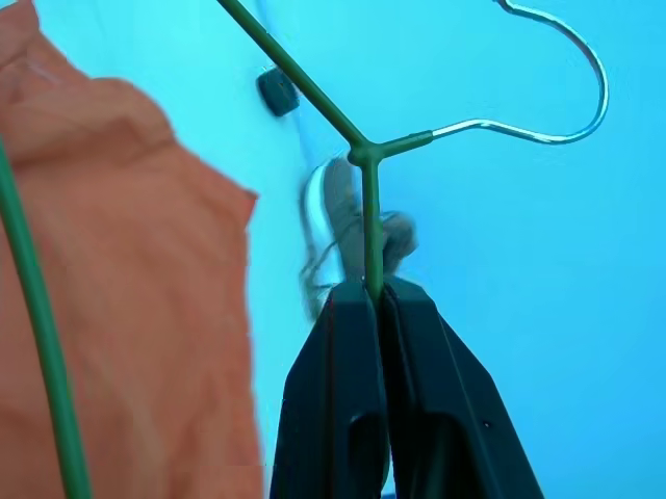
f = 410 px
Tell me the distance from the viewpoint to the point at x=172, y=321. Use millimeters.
I'd estimate 262 millimeters.
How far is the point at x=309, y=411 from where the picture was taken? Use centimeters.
The point at x=309, y=411 sits about 6.2 centimeters away.
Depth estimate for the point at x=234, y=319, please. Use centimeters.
Estimated at 33.4 centimeters.
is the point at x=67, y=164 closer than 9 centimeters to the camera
No.
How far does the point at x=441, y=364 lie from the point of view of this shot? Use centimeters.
It's about 6.6 centimeters away.
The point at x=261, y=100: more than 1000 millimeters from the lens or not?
No.
